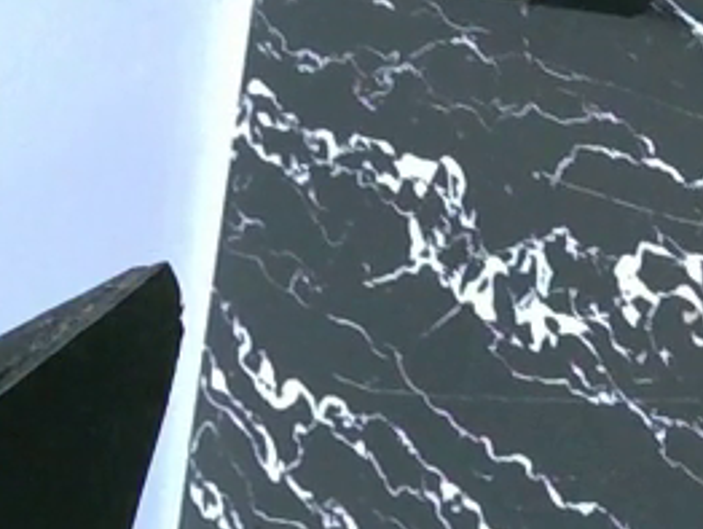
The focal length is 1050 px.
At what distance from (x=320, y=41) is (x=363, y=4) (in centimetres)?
4.3

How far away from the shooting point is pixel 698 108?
13.26 inches

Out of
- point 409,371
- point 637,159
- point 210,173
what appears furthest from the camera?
point 210,173

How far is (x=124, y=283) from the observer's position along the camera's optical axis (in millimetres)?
136

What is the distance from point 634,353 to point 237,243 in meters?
0.31

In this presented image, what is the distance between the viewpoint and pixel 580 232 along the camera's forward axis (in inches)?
15.26

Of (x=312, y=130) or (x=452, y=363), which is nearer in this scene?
(x=452, y=363)

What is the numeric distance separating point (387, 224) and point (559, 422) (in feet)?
0.45

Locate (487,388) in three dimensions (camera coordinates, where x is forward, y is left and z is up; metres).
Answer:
(0.440, -0.057, -0.051)

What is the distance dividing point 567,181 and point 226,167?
0.29 metres

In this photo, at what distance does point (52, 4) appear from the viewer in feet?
1.84

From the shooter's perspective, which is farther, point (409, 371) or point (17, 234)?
point (17, 234)

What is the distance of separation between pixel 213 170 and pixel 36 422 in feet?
1.75

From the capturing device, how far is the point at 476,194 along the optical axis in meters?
0.44

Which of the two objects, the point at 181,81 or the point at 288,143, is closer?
the point at 288,143

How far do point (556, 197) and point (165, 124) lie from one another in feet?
0.97

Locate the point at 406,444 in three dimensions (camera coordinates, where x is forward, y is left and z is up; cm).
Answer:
(48.9, -2.6, -8.1)

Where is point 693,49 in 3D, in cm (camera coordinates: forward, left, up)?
(33.6, -11.5, 7.2)

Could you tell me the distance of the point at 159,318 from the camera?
14.4 centimetres

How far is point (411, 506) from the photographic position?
1.605 feet

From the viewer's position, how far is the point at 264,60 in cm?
58.9

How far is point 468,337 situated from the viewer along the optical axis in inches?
17.65

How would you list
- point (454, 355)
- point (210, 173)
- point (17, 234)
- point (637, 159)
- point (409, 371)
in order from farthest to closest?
point (210, 173) > point (17, 234) > point (409, 371) > point (454, 355) > point (637, 159)
